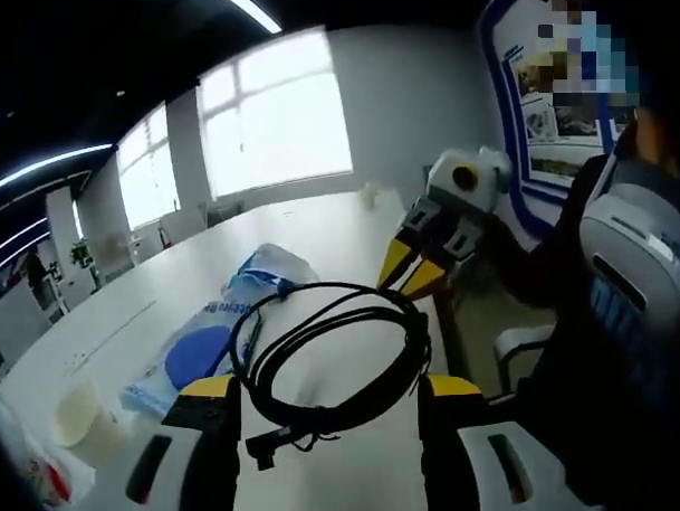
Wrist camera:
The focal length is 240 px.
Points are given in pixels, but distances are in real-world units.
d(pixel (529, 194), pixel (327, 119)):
2.03 m
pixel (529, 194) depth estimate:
1.48 m
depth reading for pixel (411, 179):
2.16 m
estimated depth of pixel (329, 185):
2.36 m
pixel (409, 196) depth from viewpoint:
2.23 m
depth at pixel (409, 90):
1.81 m
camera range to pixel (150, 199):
2.88 m
